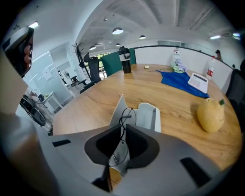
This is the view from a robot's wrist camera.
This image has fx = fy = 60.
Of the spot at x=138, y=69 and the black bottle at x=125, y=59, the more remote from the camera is the spot at x=138, y=69.
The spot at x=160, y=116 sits 14 centimeters from the camera.
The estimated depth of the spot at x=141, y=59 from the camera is 64 centimeters.
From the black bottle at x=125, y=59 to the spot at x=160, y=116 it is 42 centimeters.
